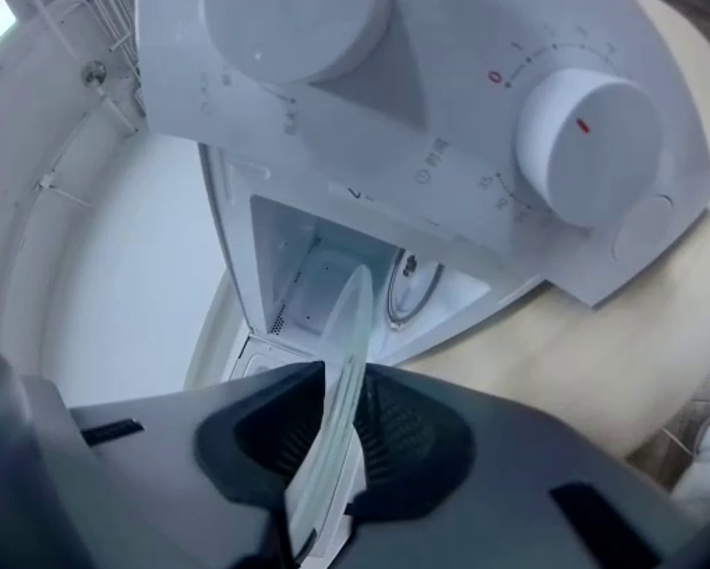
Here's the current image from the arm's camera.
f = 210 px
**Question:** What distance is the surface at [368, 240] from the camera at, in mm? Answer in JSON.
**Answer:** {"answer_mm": 481}

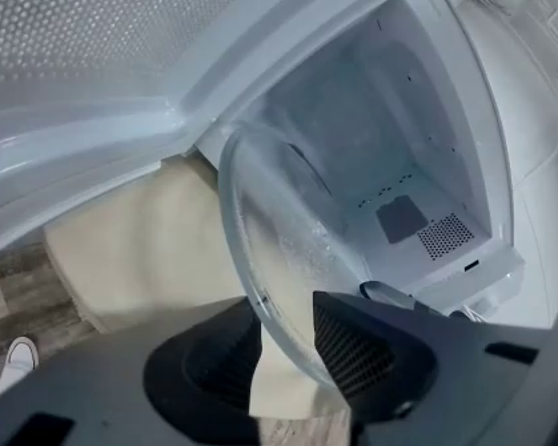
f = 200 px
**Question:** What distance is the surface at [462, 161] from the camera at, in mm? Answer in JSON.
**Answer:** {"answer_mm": 185}

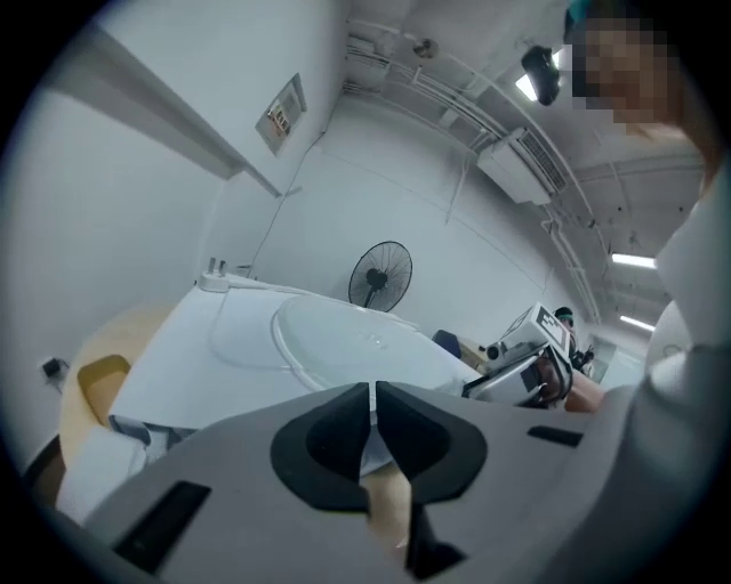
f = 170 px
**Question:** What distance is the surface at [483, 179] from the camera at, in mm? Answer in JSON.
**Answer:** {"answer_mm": 1769}

